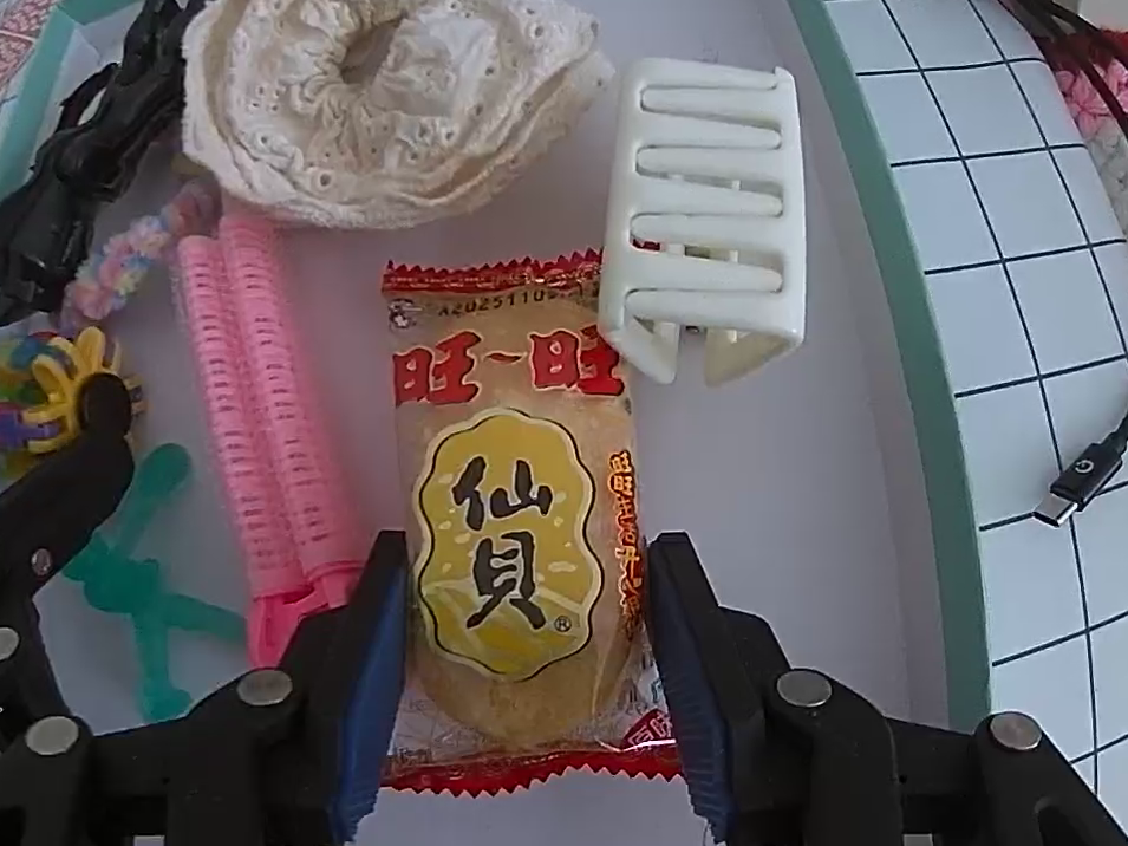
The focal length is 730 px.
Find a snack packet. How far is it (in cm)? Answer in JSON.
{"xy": [533, 676], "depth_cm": 10.1}
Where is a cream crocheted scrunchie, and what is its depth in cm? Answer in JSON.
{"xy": [481, 79], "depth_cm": 12.6}
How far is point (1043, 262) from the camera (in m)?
0.142
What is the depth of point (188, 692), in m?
0.140
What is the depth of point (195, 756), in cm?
6.2
